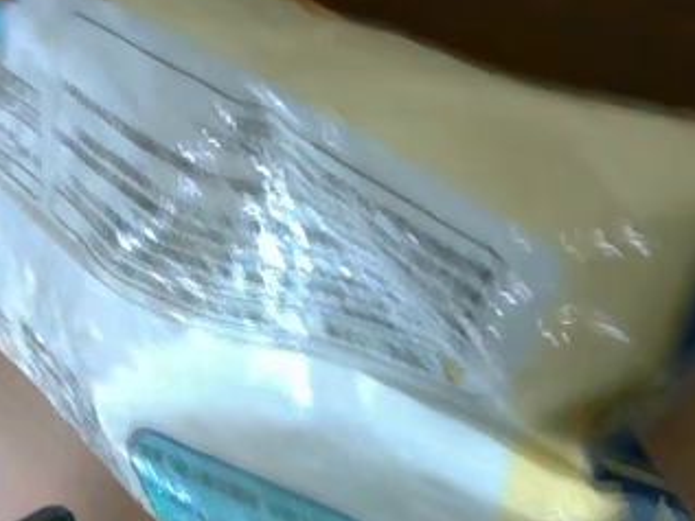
**Checking: how far is the spot at pixel (566,320) from my camera right now?**
approximately 7.2 cm

**Judge whether the spot at pixel (553,62) lies more than 6.6 cm away from the camera.**
yes

**The spot at pixel (579,425) to the spot at pixel (553,62), how far?**
approximately 5.5 cm

**Please report the distance between the lens and the spot at pixel (579,425).**
approximately 7.5 cm

